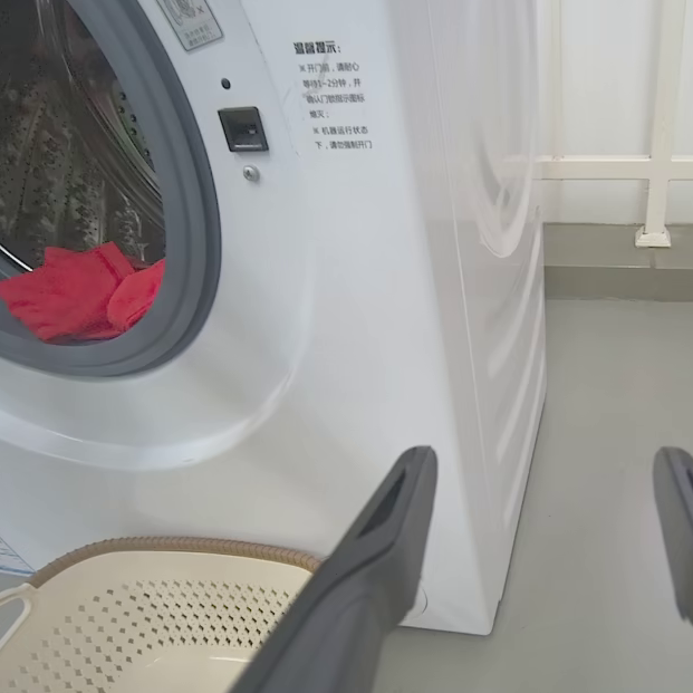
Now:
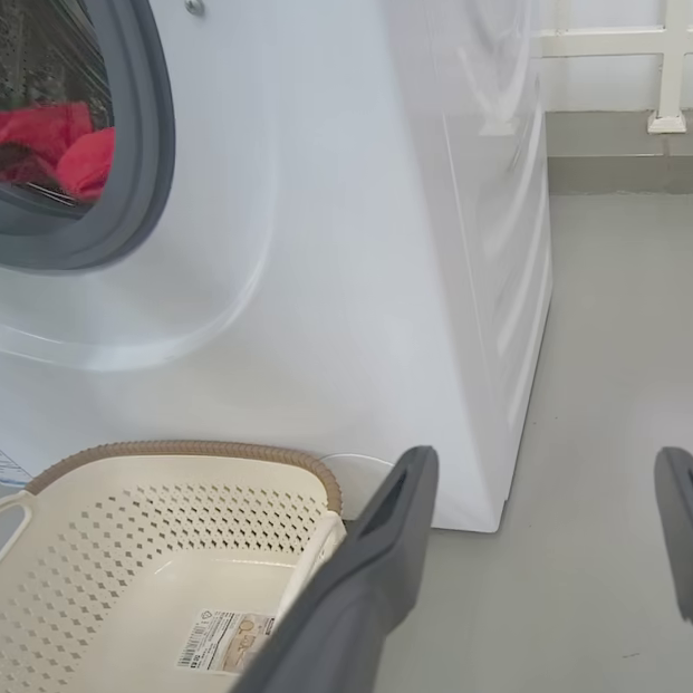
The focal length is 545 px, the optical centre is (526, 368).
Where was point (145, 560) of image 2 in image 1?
[135, 656]
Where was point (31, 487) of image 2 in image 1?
[33, 579]
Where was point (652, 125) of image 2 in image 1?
[639, 240]
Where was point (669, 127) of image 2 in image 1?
[655, 242]
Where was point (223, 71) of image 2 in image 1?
[276, 220]
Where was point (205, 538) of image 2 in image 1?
[198, 635]
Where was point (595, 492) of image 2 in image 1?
[588, 594]
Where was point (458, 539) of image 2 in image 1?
[449, 640]
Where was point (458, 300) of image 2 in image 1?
[465, 413]
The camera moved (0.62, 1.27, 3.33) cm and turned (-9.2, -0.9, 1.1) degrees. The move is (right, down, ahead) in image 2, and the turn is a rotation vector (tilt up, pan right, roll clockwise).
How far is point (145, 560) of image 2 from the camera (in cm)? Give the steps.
In image 1: (135, 656)
Lens distortion: too large to triangulate
Estimated depth ≈ 50.8 cm
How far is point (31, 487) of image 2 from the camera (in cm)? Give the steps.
In image 1: (33, 579)
Lens distortion: too large to triangulate
Estimated depth ≈ 42.8 cm
